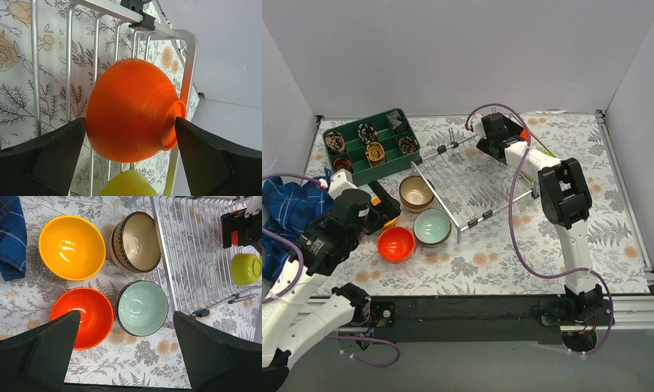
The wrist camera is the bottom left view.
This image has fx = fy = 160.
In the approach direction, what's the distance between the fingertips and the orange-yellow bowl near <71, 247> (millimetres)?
179 millimetres
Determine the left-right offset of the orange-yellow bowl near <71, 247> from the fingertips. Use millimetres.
Left by 105 millimetres
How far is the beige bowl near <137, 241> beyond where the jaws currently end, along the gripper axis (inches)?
9.0 inches
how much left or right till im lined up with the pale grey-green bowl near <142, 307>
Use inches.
Right by 1.3 inches
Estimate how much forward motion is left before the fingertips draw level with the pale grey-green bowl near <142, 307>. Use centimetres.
12.2 centimetres
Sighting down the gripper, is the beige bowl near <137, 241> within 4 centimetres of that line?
No
